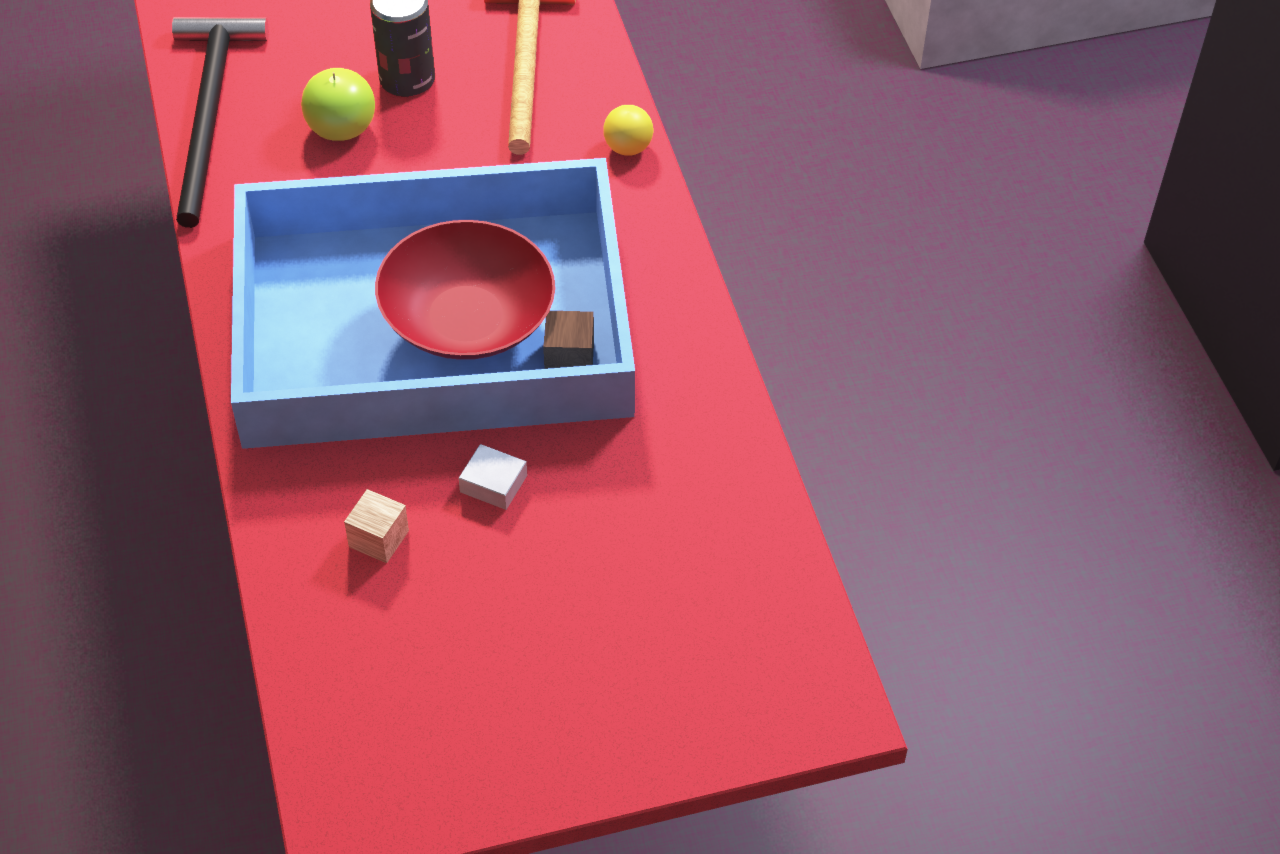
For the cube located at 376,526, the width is 0.2 ft.
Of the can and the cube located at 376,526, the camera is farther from the can.
